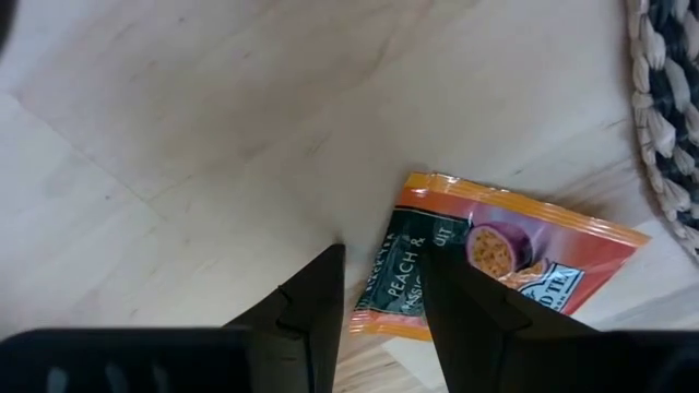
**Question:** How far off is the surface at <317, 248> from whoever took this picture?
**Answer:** 10.8 centimetres

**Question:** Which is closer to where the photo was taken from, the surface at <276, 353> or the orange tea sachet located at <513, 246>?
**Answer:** The surface at <276, 353>

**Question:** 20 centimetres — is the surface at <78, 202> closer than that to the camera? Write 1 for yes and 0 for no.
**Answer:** 1

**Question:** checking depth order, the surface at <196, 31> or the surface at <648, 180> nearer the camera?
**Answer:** The surface at <196, 31>

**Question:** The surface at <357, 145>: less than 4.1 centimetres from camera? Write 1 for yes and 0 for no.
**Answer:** 0

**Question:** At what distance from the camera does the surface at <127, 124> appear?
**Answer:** 8.4 centimetres

